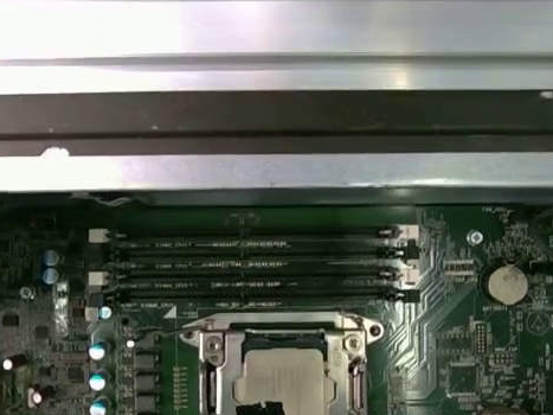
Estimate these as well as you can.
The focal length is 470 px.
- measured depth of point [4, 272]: 0.224 m
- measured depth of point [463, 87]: 0.281 m
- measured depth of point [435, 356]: 0.242 m
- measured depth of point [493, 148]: 0.094 m
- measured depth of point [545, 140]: 0.095 m
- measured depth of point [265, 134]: 0.090 m
